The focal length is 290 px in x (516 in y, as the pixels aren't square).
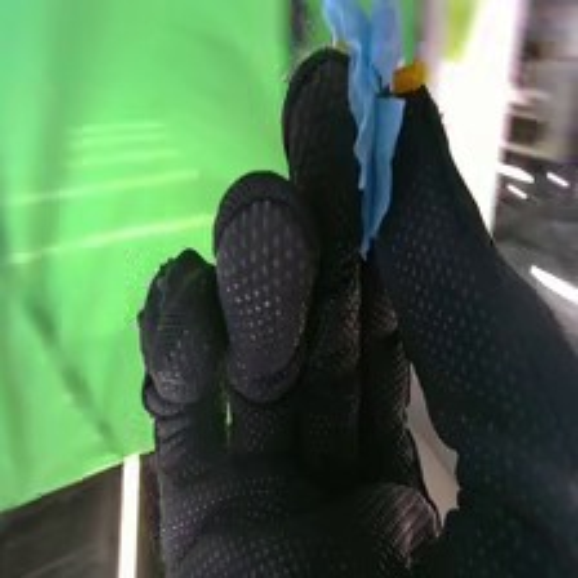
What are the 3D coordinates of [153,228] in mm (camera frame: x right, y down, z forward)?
(-522, -125, 1095)

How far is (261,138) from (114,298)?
2.192ft

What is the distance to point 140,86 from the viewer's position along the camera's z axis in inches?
38.86

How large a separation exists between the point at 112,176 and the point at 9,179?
11.53 inches

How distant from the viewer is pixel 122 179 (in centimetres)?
102.4

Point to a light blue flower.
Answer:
(378, 122)

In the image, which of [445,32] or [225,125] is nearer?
[225,125]

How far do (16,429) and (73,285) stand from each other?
14.79 inches

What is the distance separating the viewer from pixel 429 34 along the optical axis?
7.725 ft

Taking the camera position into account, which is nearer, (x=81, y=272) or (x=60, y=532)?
(x=81, y=272)

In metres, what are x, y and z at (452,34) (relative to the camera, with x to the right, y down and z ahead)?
(1.363, -1.203, 2.446)

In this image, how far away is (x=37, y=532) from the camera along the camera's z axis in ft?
6.971

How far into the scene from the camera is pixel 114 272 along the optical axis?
1075 mm

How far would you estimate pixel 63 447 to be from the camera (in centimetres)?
114.3

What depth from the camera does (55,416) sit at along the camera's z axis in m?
1.108

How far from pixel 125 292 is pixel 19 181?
1.189ft

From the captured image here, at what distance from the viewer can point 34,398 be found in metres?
1.066
